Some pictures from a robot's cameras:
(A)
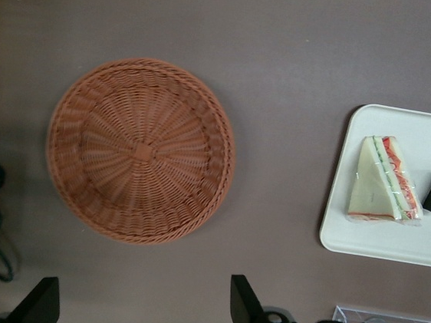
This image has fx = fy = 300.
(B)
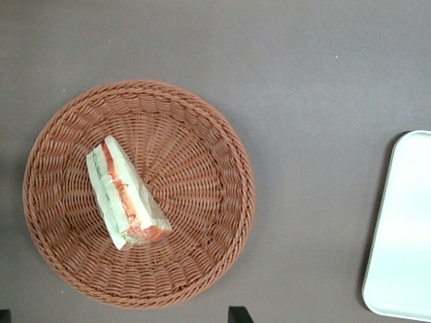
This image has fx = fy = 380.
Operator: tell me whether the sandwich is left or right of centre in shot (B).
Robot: left
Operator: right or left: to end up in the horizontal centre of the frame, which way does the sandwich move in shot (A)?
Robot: left
